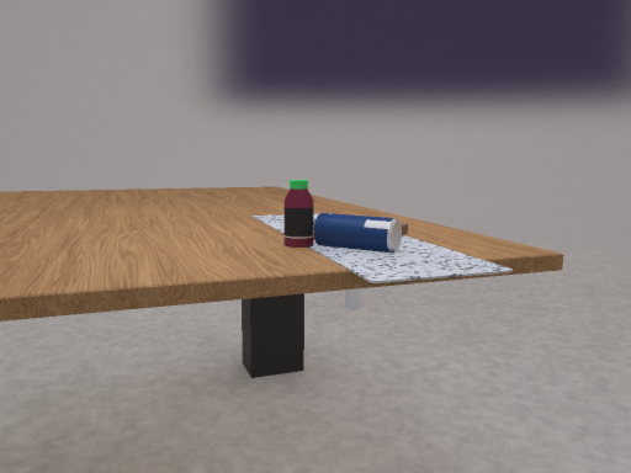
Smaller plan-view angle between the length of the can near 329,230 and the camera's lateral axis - 29 degrees
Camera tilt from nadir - 81 degrees
